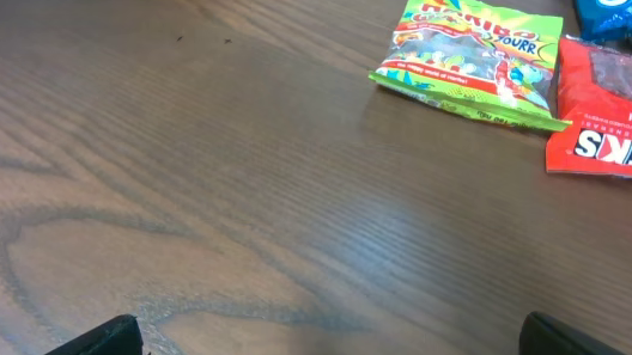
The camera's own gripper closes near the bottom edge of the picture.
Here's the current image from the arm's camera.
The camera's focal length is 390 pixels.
Which side would I find the Haribo packet at <469, 61> on relative to my fingers, left or right?
[A] left
[B] right
-> [B] right
Along the gripper frame's vertical axis, how far is the Haribo packet at <469, 61> from where the gripper points?
[A] 4.7 cm down
[B] 4.7 cm up
-> [B] 4.7 cm up
How far must the end effector travel sideways and vertically to aim directly at the Oreo packet at <617, 17>?
[A] 26.4 cm left; 8.0 cm down
[B] 26.4 cm left; 8.0 cm up
[C] 26.4 cm right; 8.0 cm down
[D] 26.4 cm right; 8.0 cm up
-> [D] 26.4 cm right; 8.0 cm up
Would a 35 cm advance of the TCP along its approach vector fall short of the Haribo packet at <469, 61>?
[A] No
[B] Yes
-> [A] No
How far to go forward till I'm level with the Oreo packet at <617, 17>?
[A] 15.2 cm
[B] 31.8 cm
-> [B] 31.8 cm
